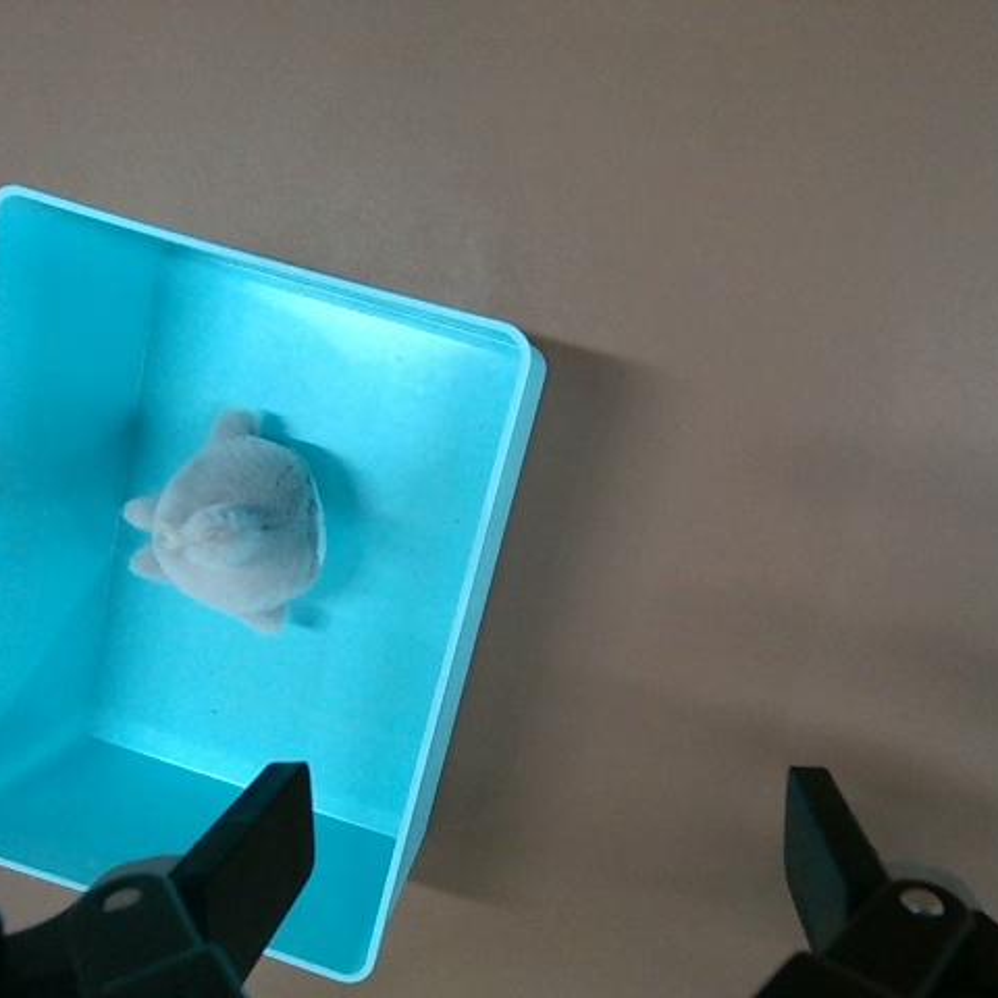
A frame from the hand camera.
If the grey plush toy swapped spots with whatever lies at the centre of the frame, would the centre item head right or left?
left
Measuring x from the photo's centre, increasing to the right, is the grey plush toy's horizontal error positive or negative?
negative
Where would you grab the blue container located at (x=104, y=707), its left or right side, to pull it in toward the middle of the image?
right
